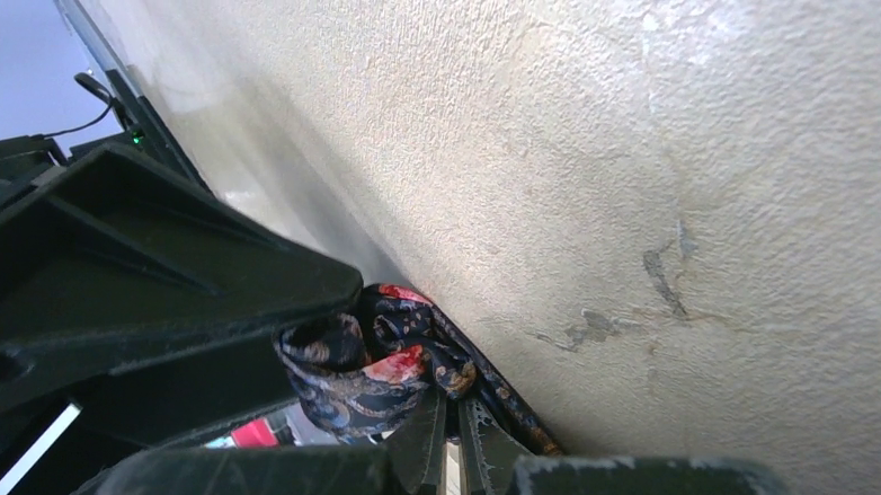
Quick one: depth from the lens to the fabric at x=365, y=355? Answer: Approx. 14.1 cm.
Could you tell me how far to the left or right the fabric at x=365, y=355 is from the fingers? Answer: Left by 2.6 cm.
